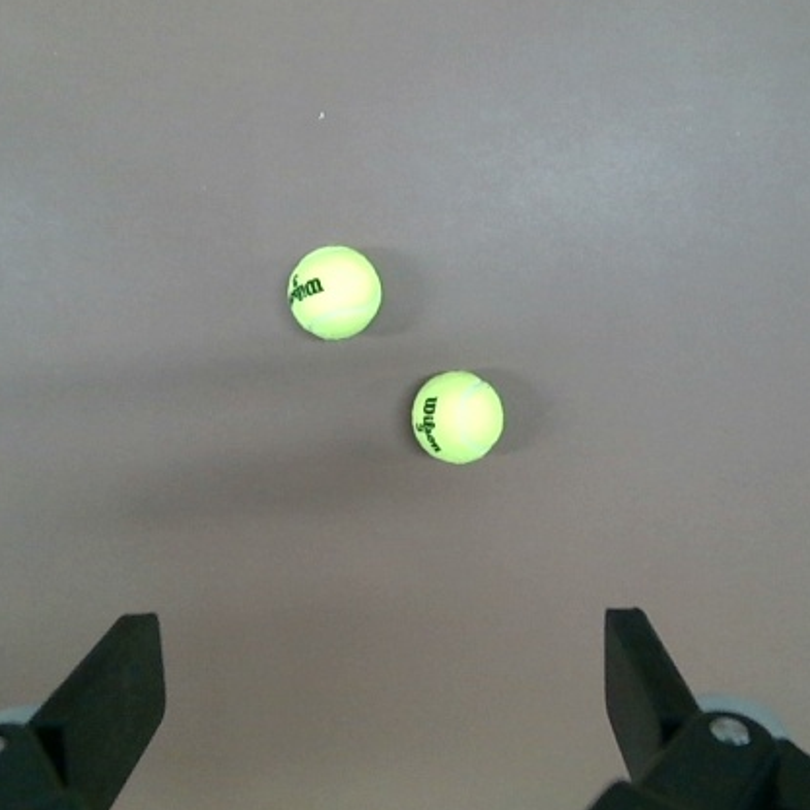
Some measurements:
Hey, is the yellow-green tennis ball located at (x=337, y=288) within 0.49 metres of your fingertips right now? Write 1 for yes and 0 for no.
1
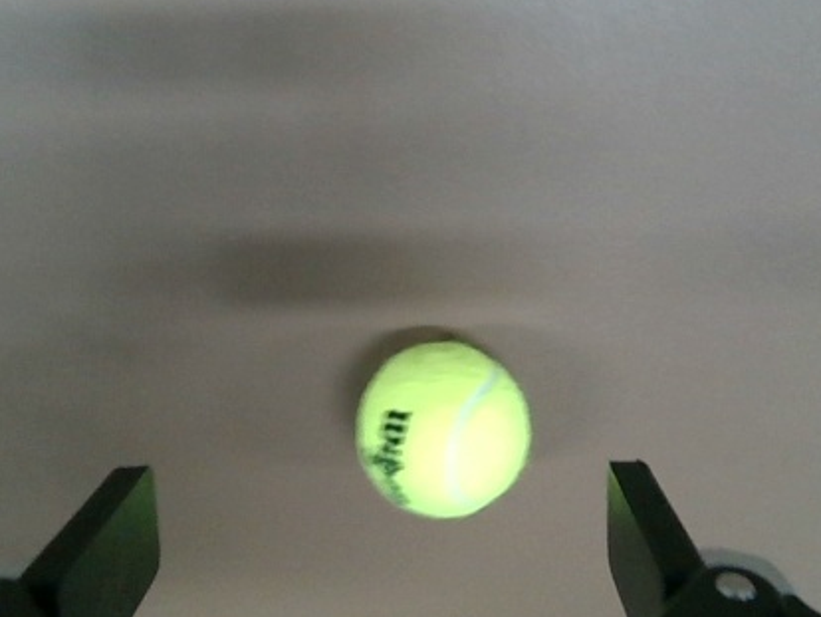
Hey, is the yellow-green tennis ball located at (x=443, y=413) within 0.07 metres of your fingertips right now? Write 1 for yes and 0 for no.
0
